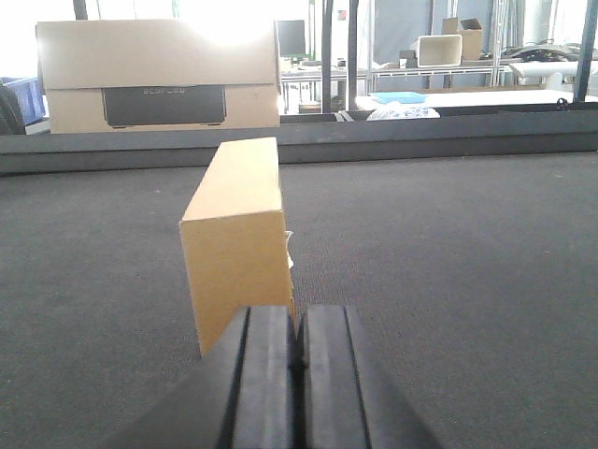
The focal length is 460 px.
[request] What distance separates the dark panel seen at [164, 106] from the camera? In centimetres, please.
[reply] That's 95.9 centimetres.
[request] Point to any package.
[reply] [236, 233]
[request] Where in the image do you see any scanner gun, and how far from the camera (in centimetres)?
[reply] I can't tell, because I don't see any scanner gun.
